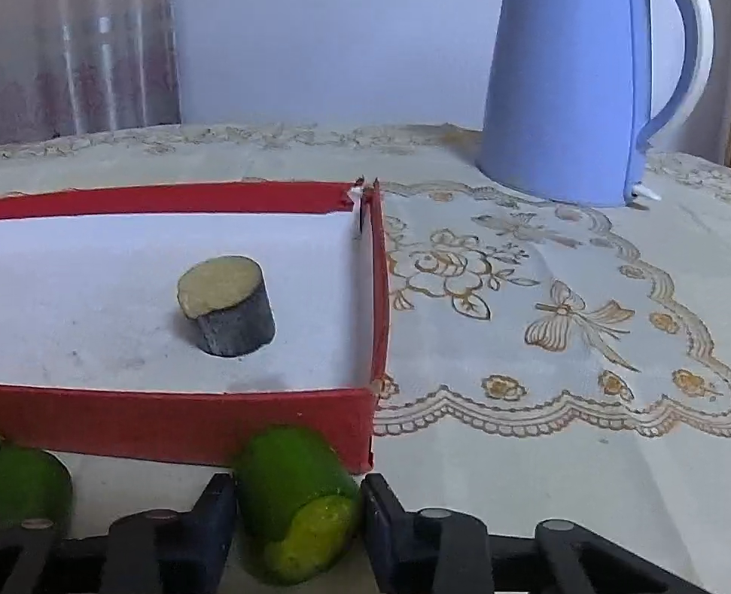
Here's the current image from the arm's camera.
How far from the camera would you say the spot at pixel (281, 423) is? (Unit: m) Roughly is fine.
0.16
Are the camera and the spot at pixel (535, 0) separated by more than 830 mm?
no
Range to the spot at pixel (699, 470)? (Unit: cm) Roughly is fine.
18
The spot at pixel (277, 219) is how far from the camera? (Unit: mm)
324
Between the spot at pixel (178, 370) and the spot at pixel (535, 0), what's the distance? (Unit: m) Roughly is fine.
0.39
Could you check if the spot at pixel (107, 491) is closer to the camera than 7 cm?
no
